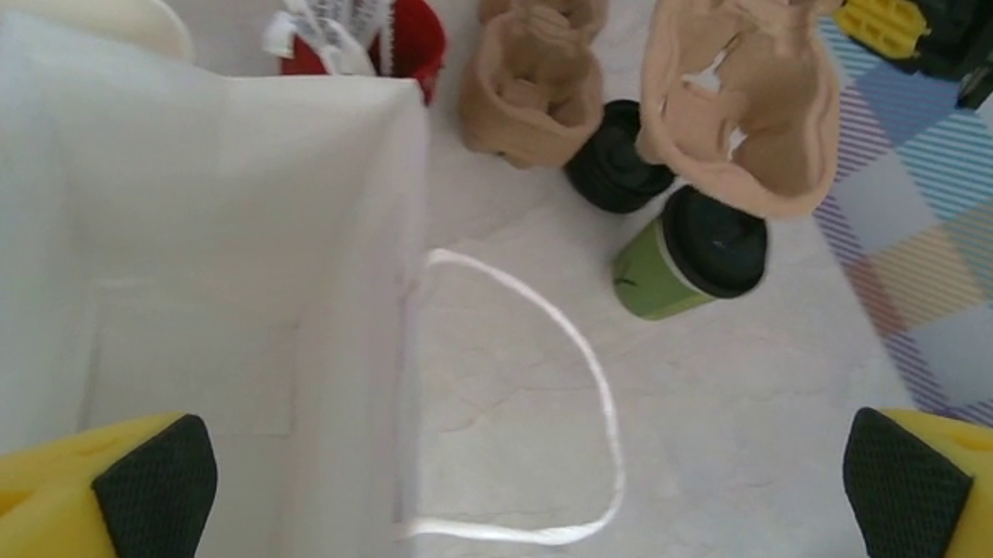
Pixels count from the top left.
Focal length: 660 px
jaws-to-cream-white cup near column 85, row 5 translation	Left: 199 millimetres, up: 22 millimetres and forward: 235 millimetres
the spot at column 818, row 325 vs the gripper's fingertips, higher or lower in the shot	Higher
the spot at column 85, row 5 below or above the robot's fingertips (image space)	Above
